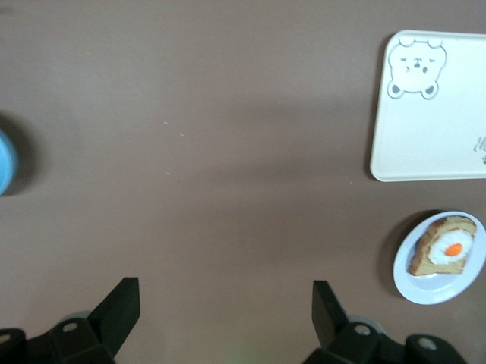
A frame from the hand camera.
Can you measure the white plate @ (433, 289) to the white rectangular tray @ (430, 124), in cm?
about 36.6 cm
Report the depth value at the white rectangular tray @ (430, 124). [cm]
about 56.2 cm
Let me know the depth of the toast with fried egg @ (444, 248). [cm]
about 59.2 cm
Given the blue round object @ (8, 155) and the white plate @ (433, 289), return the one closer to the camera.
the blue round object
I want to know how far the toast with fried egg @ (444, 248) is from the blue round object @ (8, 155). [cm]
about 78.0 cm
